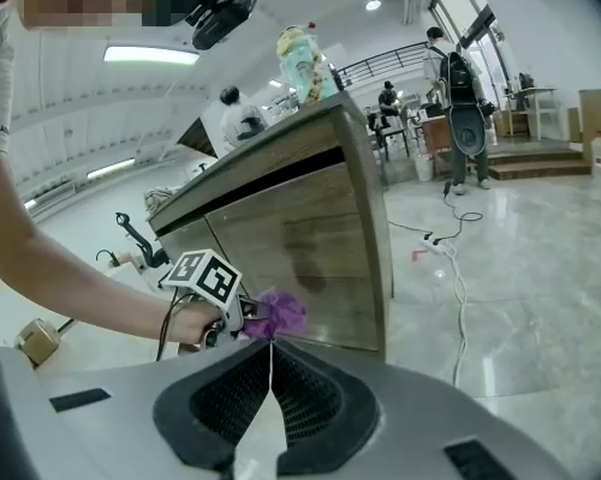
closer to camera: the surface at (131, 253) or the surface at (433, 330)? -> The surface at (433, 330)
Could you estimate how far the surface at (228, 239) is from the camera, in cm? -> About 43.6 centimeters
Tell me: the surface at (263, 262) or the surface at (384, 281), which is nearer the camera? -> The surface at (384, 281)
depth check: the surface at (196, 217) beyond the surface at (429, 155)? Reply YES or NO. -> NO
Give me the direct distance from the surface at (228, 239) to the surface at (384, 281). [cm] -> About 36.8 centimeters
